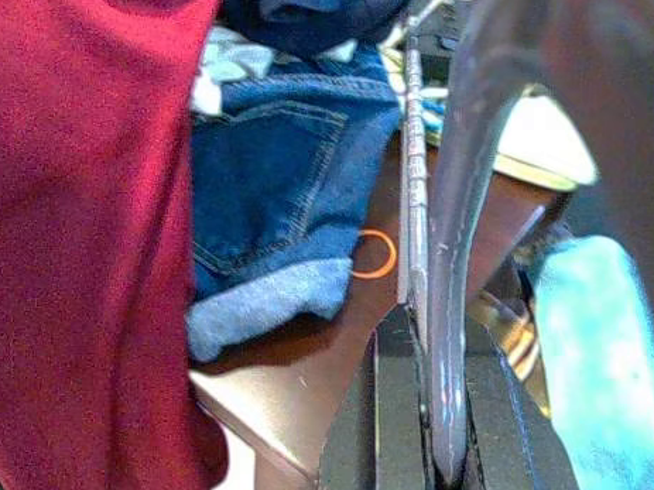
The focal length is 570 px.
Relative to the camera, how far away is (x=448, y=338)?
72 millimetres

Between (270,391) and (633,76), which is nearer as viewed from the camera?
(633,76)

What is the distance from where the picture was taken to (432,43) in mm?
456

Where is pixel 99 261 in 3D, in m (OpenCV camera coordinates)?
(-0.100, 0.007, 0.263)

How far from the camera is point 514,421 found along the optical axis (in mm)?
69

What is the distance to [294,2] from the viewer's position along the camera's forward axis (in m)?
0.321

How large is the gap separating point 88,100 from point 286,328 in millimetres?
154

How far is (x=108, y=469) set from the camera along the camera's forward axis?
0.325 m

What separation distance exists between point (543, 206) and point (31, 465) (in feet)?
1.290

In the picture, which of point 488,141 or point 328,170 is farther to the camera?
point 328,170

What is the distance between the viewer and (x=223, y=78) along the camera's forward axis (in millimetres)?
321

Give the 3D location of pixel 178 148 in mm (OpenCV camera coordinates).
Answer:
(-69, -45, 275)

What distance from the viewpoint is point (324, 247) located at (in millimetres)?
344

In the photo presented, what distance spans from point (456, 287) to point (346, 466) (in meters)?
0.025

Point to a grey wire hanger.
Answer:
(630, 116)

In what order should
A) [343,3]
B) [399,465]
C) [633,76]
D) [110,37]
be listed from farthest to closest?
[343,3] → [110,37] → [399,465] → [633,76]

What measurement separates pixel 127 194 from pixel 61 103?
0.044m

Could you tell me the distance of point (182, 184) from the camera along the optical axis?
28.2 centimetres
